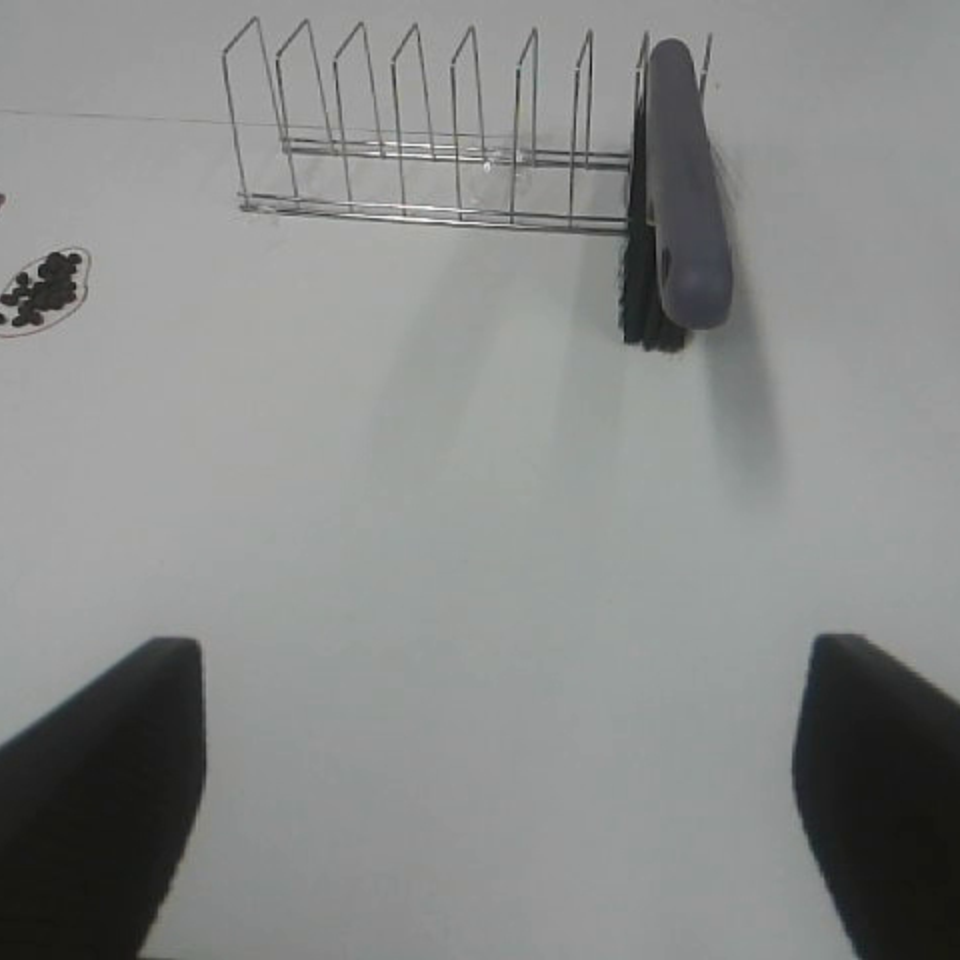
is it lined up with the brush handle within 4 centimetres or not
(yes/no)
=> No
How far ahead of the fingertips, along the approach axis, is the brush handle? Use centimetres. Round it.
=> 29 centimetres
